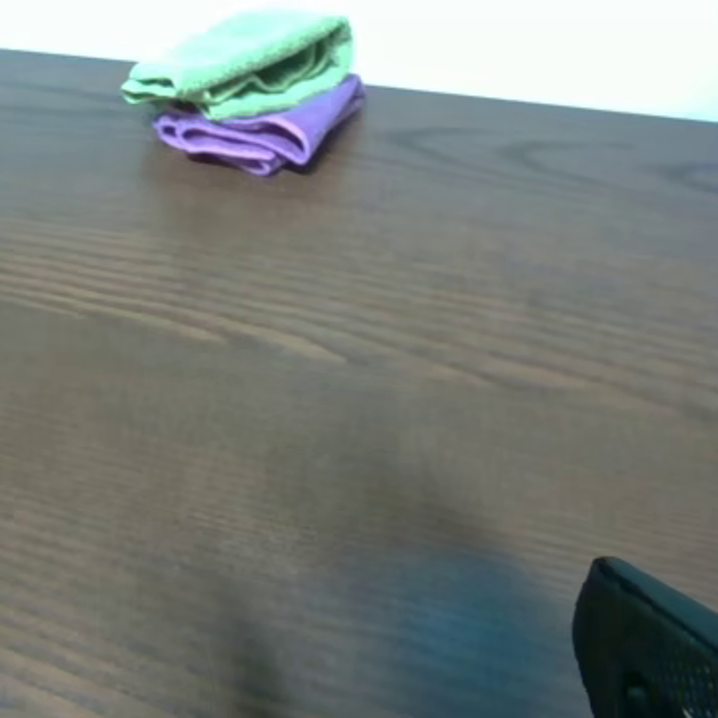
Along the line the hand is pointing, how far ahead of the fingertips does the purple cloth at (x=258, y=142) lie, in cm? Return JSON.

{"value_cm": 38.9}

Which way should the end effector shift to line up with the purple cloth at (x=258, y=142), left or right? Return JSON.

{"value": "left"}

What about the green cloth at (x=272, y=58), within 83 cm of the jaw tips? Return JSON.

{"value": true}

